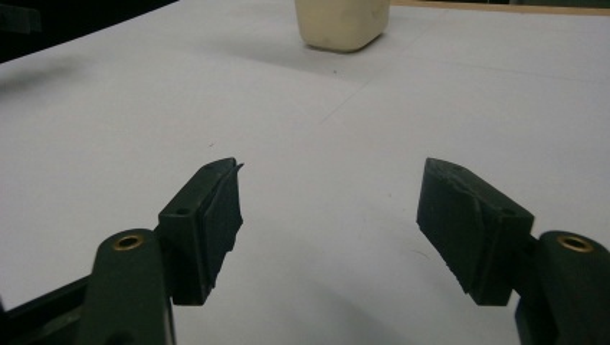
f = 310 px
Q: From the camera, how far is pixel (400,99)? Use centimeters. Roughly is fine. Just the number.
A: 24
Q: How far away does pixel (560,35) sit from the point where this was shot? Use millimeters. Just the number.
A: 291
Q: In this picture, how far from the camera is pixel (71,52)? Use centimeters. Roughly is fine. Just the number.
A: 45
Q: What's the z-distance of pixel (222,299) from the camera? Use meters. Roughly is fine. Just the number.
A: 0.14
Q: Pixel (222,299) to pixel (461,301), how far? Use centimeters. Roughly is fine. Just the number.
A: 10
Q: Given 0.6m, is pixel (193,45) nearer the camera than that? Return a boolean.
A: True
